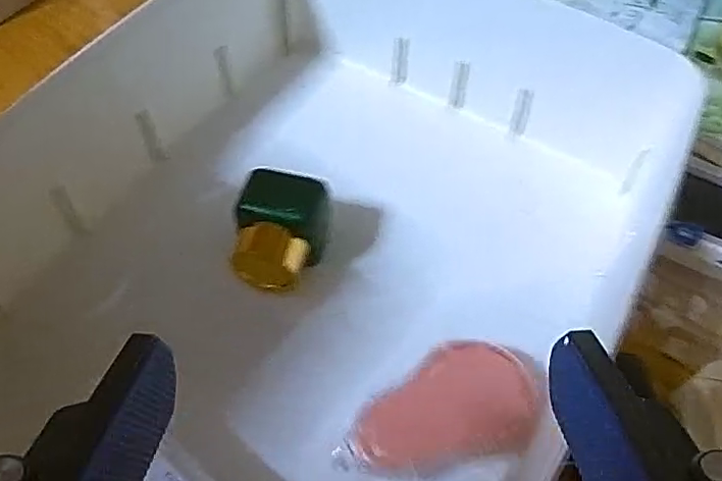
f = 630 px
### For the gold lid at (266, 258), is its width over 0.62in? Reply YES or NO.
YES.

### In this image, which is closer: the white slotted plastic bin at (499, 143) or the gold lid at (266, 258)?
gold lid

